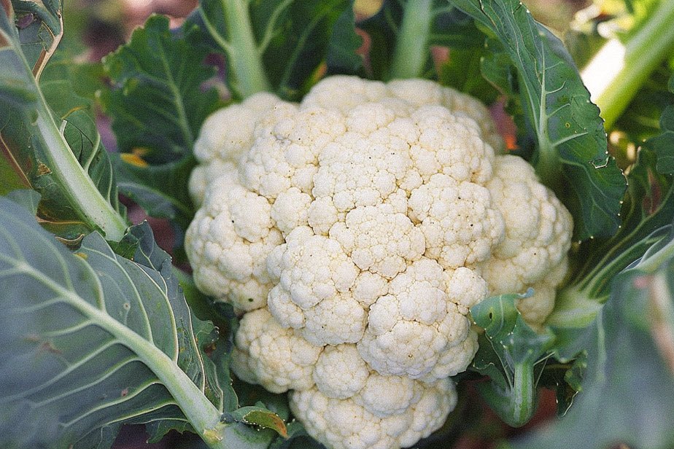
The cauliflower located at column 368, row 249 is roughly 16 centimeters across.
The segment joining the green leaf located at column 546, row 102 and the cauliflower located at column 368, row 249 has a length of 10 centimeters.
